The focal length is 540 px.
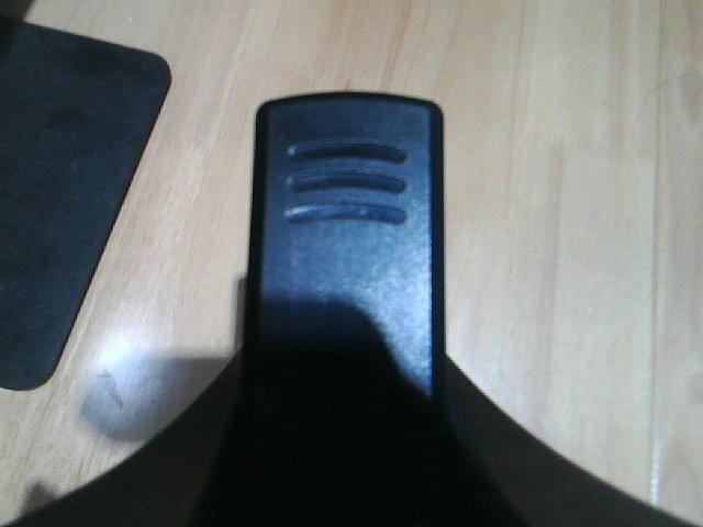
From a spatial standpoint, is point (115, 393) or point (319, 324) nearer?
point (319, 324)

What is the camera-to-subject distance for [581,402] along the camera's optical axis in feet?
0.784

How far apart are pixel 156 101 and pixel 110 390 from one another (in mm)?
142

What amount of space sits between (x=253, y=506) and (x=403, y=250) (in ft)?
0.149

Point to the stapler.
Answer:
(346, 219)

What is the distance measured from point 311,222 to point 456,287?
7.02 inches

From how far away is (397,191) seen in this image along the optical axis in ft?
0.306

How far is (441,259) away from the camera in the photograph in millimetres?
91

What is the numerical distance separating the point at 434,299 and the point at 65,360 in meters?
0.204

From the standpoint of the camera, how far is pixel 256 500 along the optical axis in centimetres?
6.4

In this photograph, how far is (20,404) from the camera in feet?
0.755

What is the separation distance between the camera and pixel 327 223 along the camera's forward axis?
9.0 centimetres

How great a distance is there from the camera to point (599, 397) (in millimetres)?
240

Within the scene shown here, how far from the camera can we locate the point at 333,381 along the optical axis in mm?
81

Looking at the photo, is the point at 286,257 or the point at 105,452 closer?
the point at 286,257

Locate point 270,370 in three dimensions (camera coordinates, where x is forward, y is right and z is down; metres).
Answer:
(0.083, -0.010, 0.020)

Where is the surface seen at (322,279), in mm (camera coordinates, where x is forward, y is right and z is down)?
(88, -2, 7)
